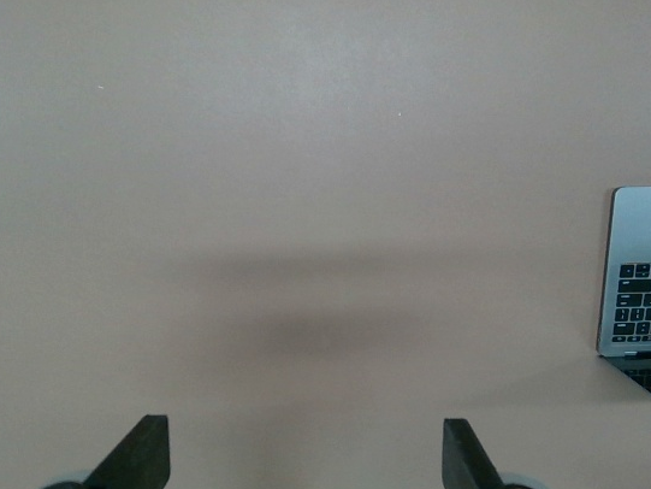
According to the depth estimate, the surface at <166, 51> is 50.3 cm from the camera.
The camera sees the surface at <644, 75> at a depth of 50.5 cm.
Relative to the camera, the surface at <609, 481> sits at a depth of 60.3 cm.
